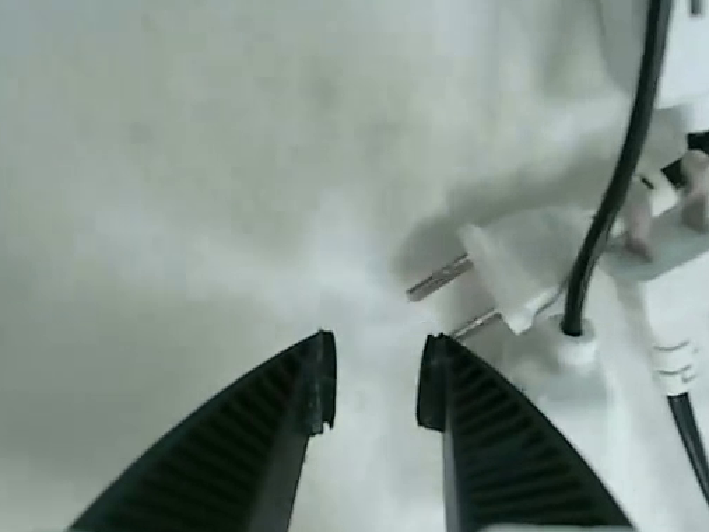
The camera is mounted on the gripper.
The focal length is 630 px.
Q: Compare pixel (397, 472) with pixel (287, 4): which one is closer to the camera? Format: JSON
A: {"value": "pixel (287, 4)"}
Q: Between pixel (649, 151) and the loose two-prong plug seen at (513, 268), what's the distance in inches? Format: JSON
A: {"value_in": 1.4}
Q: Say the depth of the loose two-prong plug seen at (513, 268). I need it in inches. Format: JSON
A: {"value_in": 5.2}
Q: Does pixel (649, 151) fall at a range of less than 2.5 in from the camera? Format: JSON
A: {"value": false}
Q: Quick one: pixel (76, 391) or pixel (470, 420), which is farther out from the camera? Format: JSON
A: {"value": "pixel (76, 391)"}
